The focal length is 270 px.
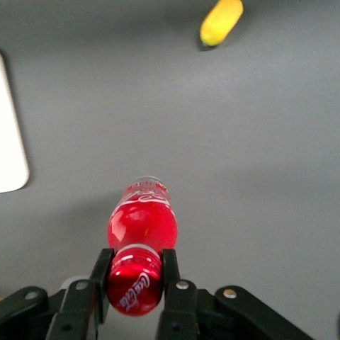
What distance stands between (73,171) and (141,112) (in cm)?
16.9

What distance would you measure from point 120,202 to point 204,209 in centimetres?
36.8

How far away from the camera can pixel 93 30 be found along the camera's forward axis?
18.21 inches

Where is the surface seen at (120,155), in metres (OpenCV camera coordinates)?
(-0.092, -0.027, 0.506)

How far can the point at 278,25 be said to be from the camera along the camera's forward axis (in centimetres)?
49.1

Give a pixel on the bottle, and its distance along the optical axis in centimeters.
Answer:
(141, 227), 16.0 centimeters

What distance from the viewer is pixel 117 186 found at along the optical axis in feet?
1.694

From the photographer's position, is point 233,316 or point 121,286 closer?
point 233,316

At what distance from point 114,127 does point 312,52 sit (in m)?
0.382

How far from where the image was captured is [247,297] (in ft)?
0.331

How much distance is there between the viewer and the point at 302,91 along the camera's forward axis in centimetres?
51.7

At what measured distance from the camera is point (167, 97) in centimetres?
49.5

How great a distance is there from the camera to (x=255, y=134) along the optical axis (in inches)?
20.61

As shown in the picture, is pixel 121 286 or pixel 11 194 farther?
pixel 11 194

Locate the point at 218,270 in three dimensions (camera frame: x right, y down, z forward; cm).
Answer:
(9.8, 20.7, 56.8)

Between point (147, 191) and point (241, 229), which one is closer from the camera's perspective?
point (147, 191)

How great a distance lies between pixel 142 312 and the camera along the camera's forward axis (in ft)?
0.398

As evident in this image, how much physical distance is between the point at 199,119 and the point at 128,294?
42.3cm
